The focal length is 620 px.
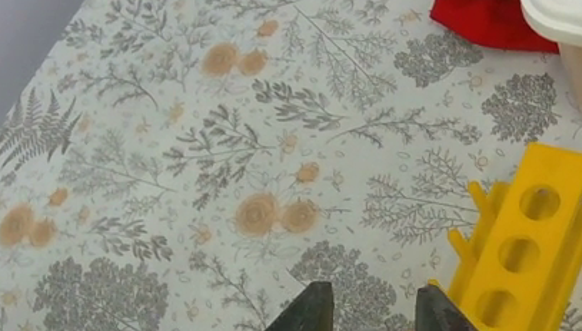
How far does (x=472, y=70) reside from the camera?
492mm

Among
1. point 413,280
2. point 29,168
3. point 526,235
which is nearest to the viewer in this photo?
point 526,235

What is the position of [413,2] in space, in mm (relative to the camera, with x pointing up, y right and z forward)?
(144, 111, 553)

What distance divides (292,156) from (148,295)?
6.73 inches

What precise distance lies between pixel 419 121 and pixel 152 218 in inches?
10.09

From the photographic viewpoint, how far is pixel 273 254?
501mm

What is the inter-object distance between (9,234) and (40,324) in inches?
4.67

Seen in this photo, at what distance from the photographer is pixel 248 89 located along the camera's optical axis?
59.6cm

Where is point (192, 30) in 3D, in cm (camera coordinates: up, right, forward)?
(13.6, -9.8, 66.9)

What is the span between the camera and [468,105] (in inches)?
18.91

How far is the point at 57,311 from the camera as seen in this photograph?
0.58 meters

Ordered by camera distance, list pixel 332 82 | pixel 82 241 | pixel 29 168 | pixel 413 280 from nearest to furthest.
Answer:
1. pixel 413 280
2. pixel 332 82
3. pixel 82 241
4. pixel 29 168

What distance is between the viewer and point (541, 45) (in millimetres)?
459

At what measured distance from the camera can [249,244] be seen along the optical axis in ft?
1.69

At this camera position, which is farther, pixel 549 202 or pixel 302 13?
pixel 302 13

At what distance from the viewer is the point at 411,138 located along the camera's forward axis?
49.1 centimetres

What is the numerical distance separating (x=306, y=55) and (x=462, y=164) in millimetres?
195

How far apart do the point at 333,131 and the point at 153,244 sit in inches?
7.43

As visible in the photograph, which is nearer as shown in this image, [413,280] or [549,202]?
[549,202]

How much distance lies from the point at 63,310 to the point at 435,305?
1.715 feet

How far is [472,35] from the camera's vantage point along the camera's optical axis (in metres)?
0.48

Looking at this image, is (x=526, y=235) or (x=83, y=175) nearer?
(x=526, y=235)

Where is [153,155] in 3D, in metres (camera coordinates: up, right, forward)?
(0.008, -0.127, 0.613)
